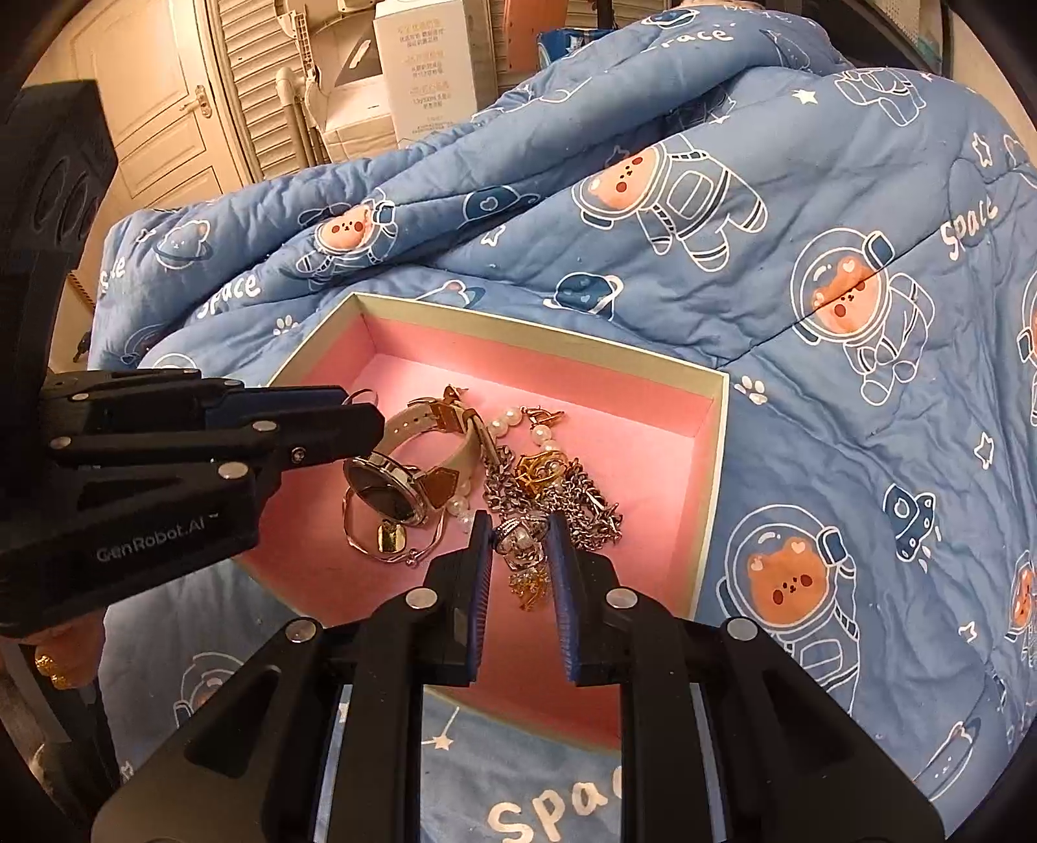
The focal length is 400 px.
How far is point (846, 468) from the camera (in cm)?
16.7
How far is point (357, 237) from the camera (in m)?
0.25
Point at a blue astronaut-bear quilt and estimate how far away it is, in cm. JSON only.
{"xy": [704, 189], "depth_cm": 16.9}
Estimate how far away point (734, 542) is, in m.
0.15
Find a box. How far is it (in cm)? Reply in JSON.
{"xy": [646, 417], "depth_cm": 19.3}
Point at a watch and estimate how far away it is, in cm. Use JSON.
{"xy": [401, 493], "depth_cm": 15.1}
